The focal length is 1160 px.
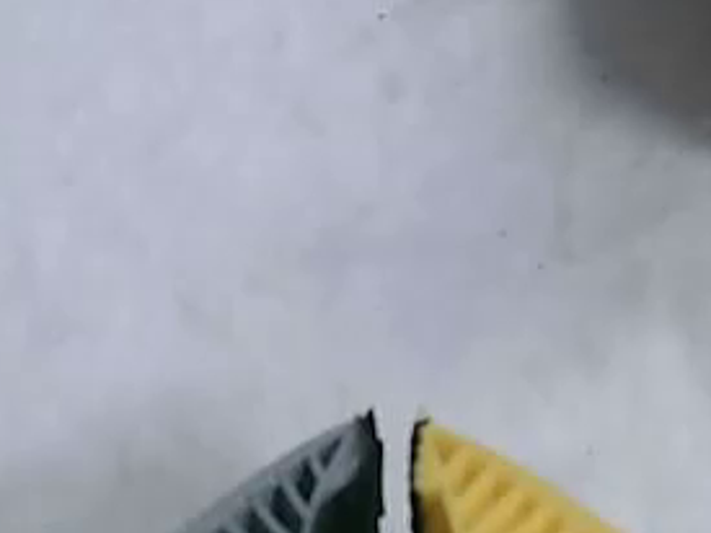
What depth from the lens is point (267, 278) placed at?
8.03 inches

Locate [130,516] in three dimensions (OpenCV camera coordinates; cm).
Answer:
(-3.5, 3.9, 18.9)

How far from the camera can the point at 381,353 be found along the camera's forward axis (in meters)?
0.193

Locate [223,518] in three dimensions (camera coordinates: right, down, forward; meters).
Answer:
(-0.012, 0.024, 0.114)

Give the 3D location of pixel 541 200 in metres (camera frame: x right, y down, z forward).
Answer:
(0.032, -0.011, 0.200)

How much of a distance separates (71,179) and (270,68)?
42 mm

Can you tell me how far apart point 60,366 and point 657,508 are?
0.102 metres

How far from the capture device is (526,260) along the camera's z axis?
19.6cm

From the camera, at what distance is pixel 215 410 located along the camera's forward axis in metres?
0.195

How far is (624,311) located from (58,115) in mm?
114

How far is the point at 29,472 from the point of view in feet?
0.643

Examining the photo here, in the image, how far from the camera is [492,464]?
125 mm

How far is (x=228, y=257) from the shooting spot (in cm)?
20.7

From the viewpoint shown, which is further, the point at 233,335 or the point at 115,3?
the point at 115,3

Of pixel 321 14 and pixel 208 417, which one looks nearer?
pixel 208 417

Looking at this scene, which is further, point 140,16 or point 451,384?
point 140,16

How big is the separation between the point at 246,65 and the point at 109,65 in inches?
1.08

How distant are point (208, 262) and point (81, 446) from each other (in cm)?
3.7

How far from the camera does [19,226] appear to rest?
21.8cm

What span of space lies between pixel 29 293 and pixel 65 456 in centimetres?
3.2

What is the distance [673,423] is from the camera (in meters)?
0.178
